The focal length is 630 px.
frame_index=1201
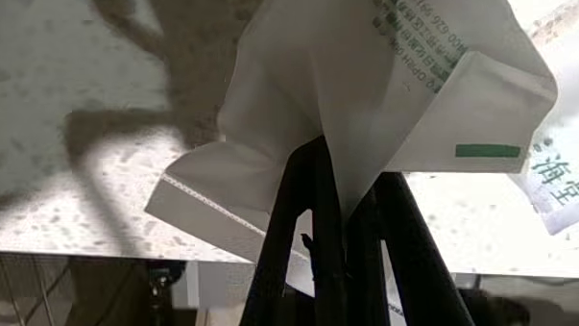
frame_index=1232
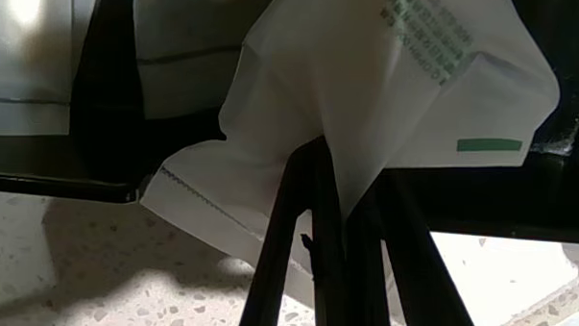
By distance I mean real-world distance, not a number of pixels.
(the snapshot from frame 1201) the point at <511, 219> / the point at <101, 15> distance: 149 mm
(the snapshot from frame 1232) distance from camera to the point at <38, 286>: 213 mm
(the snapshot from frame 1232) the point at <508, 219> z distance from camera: 150 mm
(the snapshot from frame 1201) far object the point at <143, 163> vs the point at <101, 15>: The point at <143, 163>
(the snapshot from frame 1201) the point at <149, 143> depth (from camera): 199 mm
